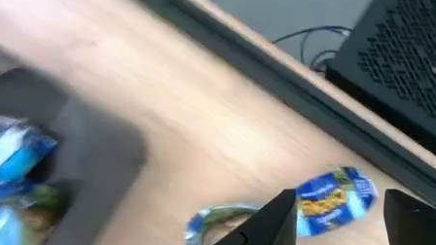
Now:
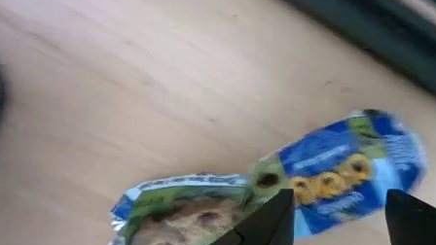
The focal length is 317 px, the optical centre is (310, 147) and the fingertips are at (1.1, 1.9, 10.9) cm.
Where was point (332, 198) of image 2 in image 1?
[325, 214]
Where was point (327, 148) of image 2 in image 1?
[321, 186]
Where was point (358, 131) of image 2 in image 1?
[338, 177]
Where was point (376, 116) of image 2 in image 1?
[348, 170]
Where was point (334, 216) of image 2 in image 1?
[326, 224]
